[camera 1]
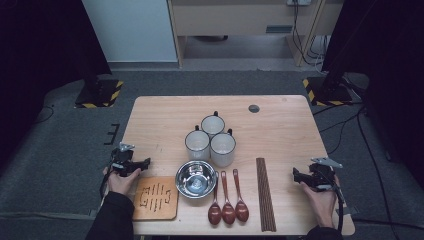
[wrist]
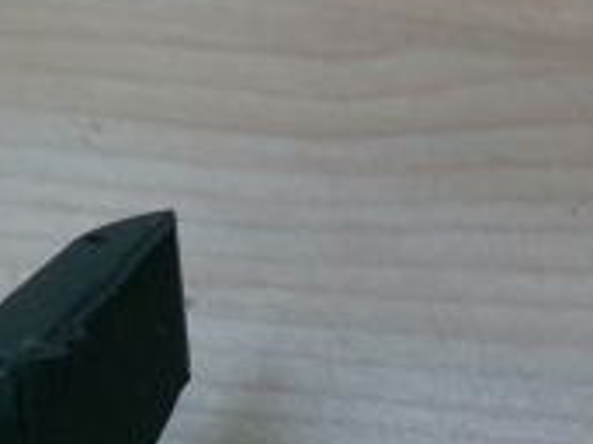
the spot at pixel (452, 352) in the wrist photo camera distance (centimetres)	11.4
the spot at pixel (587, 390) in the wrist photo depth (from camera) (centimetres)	10.8
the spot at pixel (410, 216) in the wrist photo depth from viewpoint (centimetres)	12.6
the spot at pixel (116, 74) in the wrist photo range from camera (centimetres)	15.0
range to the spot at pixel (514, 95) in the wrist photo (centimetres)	13.4
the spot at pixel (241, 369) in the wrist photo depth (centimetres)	11.8
